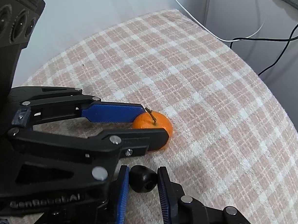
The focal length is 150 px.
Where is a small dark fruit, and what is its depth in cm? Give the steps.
Position in the image: (142, 178)
Edges: (143, 165), (143, 193)
Span in the image = 193 - 165 = 28 px
True span ~ 2.3 cm
Distance from the camera = focal length * true span / span in the image = 150 * 2.3 / 28 = 12.3 cm
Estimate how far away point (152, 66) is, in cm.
18.5
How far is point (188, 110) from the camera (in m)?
0.160
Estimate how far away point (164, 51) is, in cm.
19.3
